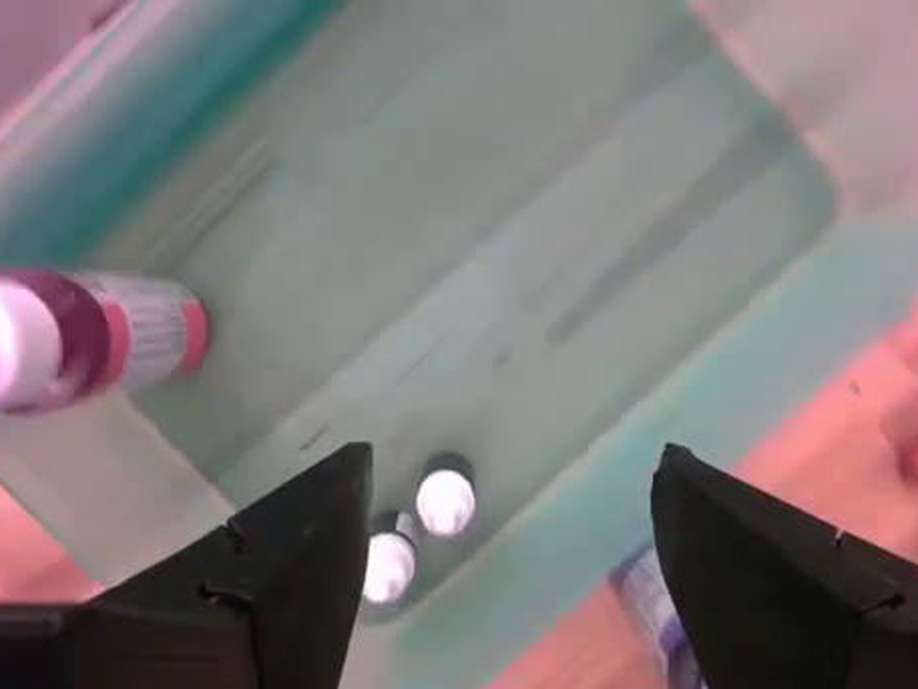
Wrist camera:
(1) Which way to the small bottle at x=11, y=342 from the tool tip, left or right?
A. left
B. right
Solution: A. left
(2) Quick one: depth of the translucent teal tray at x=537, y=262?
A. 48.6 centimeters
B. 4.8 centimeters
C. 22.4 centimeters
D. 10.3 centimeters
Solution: C. 22.4 centimeters
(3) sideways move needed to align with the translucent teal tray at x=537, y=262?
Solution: right by 1.4 centimeters
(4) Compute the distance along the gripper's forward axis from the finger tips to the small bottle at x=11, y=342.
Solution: 2.7 centimeters
